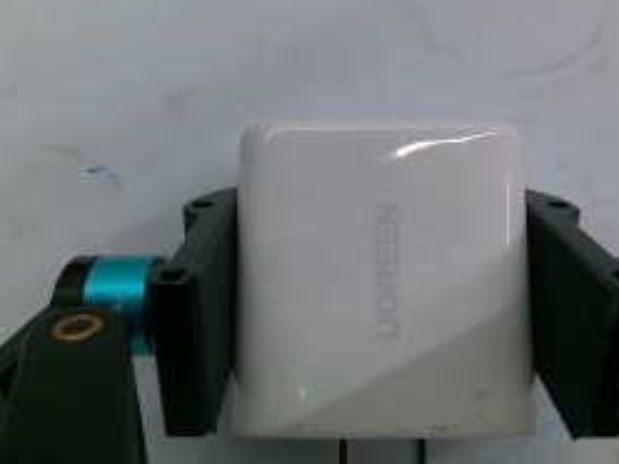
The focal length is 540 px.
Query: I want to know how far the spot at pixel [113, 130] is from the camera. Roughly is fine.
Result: 122 mm.
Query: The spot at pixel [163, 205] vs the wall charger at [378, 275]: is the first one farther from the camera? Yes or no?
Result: Yes.
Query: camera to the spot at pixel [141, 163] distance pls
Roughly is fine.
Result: 120 mm.
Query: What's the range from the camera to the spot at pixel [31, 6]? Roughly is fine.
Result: 127 mm.
